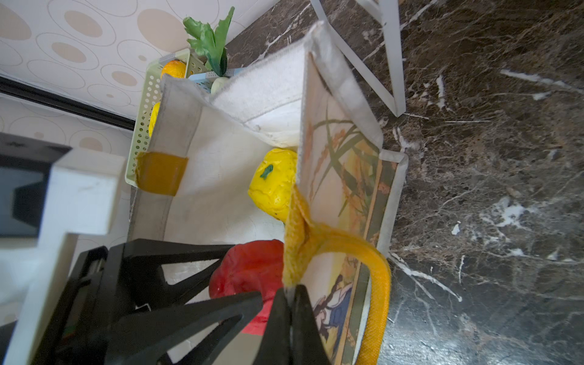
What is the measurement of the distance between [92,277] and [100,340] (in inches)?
1.75

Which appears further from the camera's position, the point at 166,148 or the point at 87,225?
the point at 166,148

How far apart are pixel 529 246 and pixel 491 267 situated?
0.036 meters

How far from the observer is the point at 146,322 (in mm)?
105

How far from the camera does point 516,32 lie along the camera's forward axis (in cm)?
22.0

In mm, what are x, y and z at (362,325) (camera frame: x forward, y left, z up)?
(261, -92, -174)

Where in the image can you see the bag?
[221,196]

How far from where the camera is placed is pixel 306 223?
0.084m

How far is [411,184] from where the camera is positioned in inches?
10.02

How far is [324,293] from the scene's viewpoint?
153 mm

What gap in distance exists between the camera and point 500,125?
0.712 ft

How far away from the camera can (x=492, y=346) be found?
200 mm

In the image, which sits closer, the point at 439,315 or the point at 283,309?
the point at 283,309

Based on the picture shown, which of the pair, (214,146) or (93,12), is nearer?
(214,146)

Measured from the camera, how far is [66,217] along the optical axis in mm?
80

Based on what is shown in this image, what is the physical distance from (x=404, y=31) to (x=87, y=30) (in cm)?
65.1

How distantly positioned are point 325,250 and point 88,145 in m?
0.899

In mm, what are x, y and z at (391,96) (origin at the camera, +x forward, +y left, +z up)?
(279, -137, 105)
